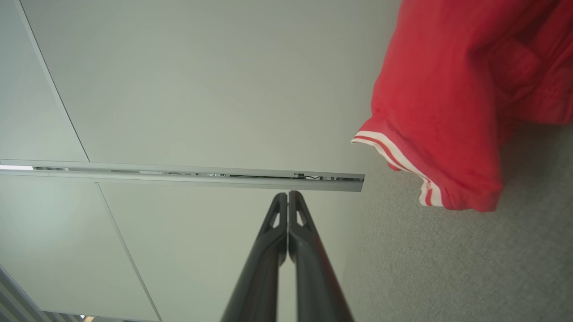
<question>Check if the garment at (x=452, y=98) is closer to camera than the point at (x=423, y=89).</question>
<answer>Yep</answer>
